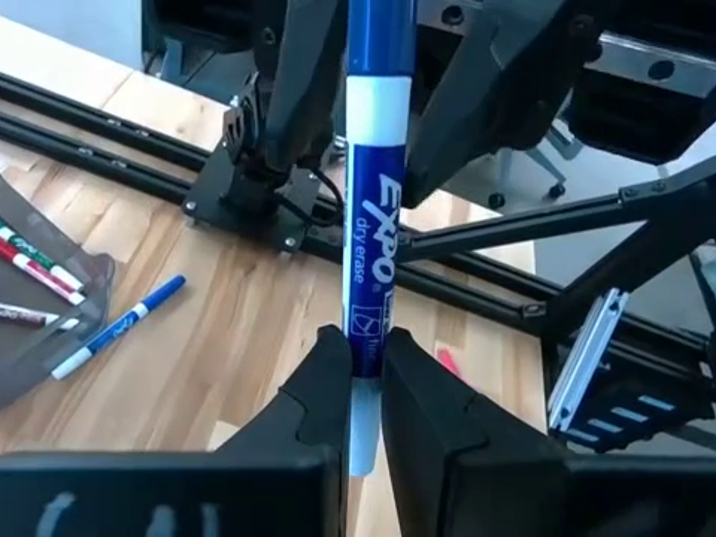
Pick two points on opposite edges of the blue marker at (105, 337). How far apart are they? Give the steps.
Actual span ≈ 13.2 cm
Endpoints: (54, 376), (184, 278)
Span in the image = √((184 - 54)² + (376 - 278)²) = 163 px
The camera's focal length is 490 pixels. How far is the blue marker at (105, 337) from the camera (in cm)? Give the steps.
Depth = focal length · actual span / span in the image = 490 · 13.2 / 163 = 39.7 cm
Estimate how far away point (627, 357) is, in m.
0.551
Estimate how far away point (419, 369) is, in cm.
8.4
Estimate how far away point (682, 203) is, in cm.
38.2
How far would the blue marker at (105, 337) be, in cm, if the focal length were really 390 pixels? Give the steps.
Depth = focal length · actual span / span in the image = 390 · 13.2 / 163 = 31.6 cm
